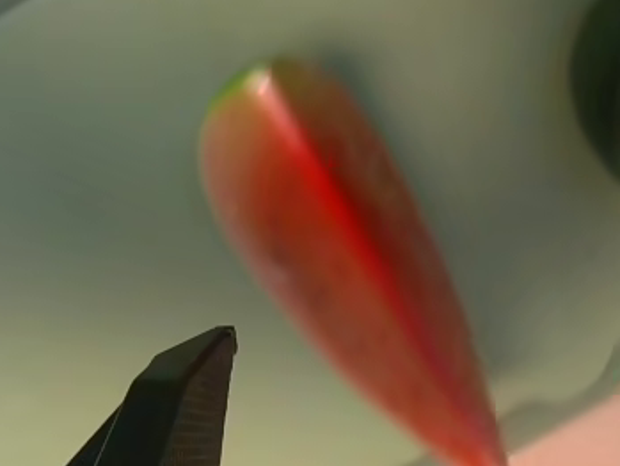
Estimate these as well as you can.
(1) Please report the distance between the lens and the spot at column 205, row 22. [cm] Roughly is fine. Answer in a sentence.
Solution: The distance from the camera to the spot at column 205, row 22 is 18 centimeters.
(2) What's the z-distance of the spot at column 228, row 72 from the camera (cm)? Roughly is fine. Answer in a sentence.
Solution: From the look of it, the spot at column 228, row 72 is 18 centimeters from the camera.
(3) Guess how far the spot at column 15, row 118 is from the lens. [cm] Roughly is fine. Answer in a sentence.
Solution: The depth of the spot at column 15, row 118 is 18 centimeters.
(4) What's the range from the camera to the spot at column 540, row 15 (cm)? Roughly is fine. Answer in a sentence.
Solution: The distance from the camera to the spot at column 540, row 15 is 20 centimeters.
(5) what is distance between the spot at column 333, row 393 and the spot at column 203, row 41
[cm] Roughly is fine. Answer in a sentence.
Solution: The spot at column 333, row 393 and the spot at column 203, row 41 are 11 centimeters apart.
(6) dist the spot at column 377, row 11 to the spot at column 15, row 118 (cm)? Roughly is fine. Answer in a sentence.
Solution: The spot at column 377, row 11 and the spot at column 15, row 118 are 9 centimeters apart.
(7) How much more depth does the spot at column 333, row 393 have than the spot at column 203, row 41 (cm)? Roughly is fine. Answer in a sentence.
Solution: Depth-wise, the spot at column 333, row 393 exceeds the spot at column 203, row 41 by 4 centimeters.
